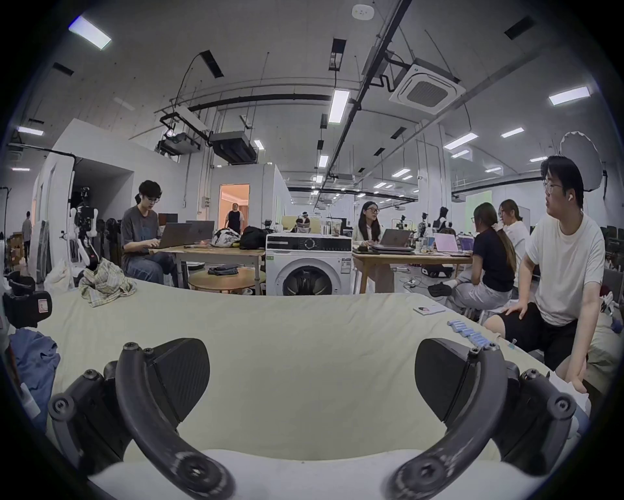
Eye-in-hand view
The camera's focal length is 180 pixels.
<question>Depth of the spot at pixel (330, 164) from the viewer?</question>
<answer>7.45 m.</answer>
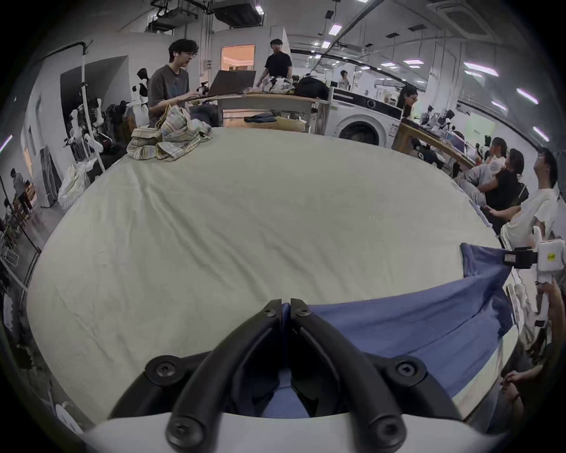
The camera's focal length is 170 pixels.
<question>Depth of the spot at pixel (381, 156) from the viewer?</question>
<answer>0.67 m.</answer>
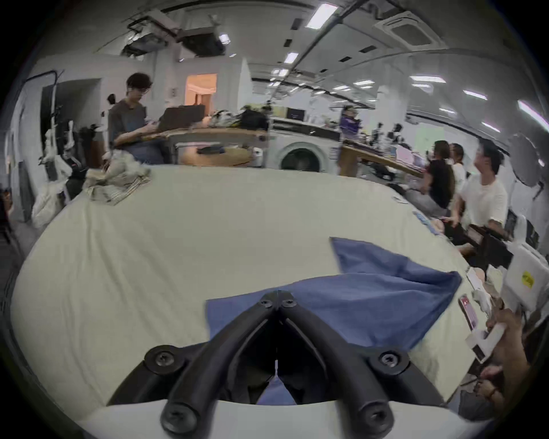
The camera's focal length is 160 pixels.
<question>Depth of the spot at pixel (162, 191) from the viewer?</question>
<answer>0.52 m.</answer>
